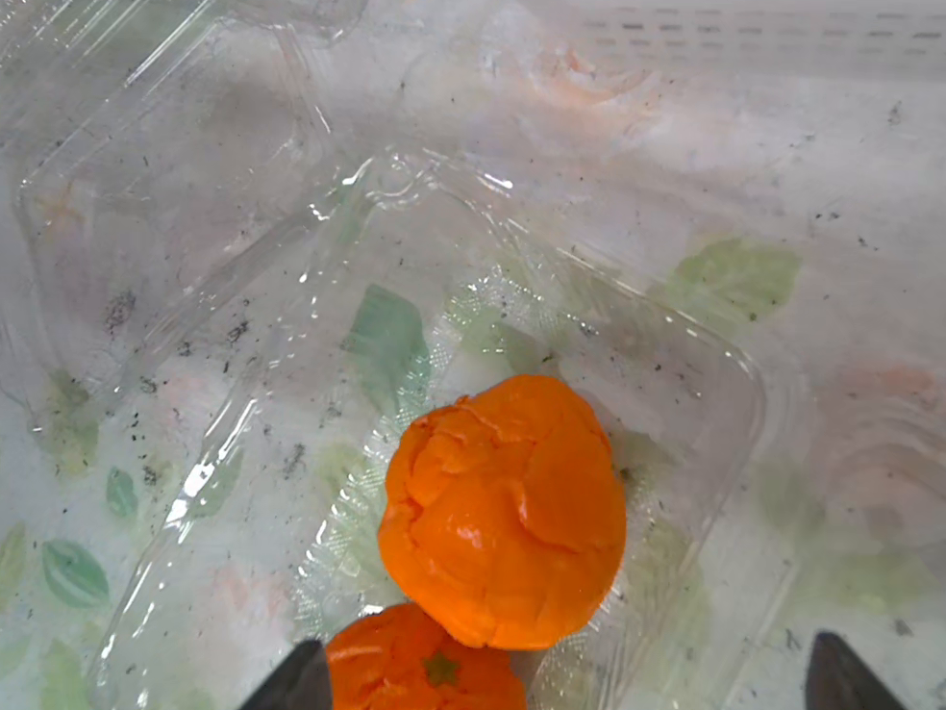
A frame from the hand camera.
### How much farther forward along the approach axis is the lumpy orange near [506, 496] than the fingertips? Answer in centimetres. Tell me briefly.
Looks like 6.1 cm.

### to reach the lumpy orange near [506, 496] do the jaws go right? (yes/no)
No

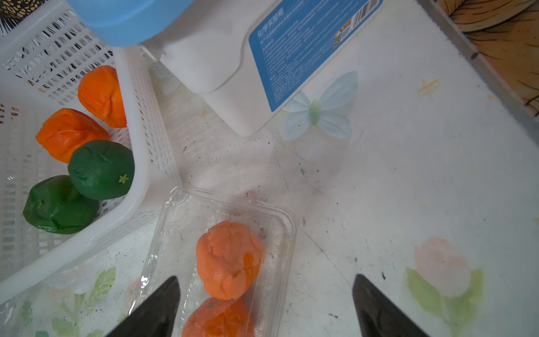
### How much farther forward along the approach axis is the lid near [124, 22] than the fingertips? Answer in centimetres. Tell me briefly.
Looks like 3.8 cm.

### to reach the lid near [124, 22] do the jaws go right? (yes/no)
No

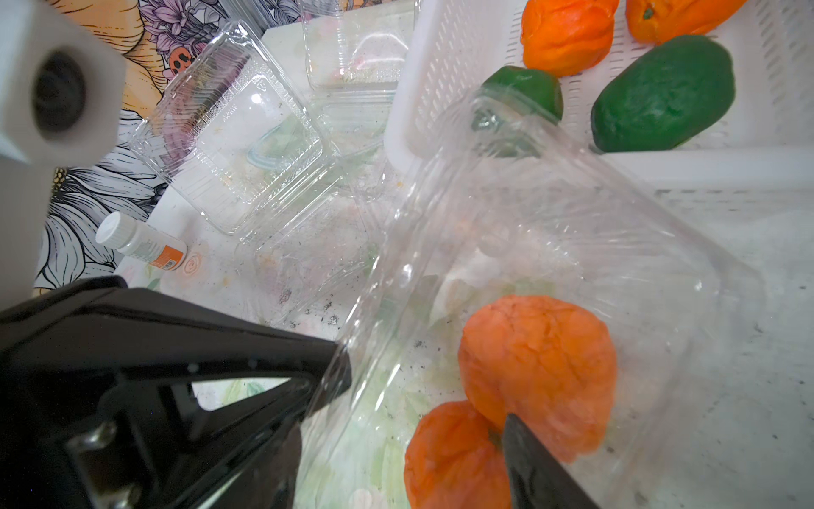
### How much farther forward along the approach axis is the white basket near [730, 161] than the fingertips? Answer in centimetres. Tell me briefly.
Looks like 5.8 cm.

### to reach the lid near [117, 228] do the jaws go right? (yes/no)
No

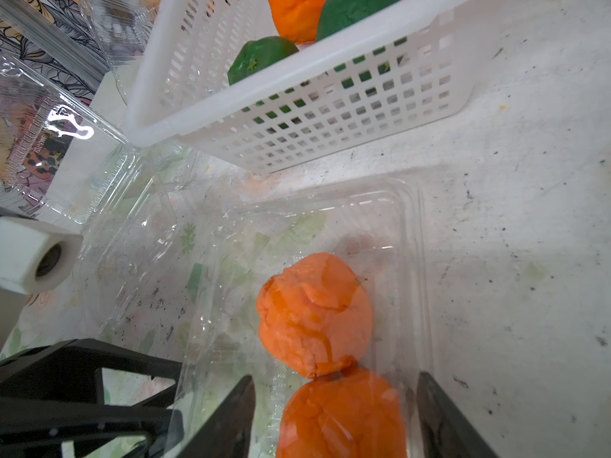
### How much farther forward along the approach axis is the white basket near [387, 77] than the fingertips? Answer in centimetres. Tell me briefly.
Looks like 10.6 cm.

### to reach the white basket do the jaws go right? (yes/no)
Yes

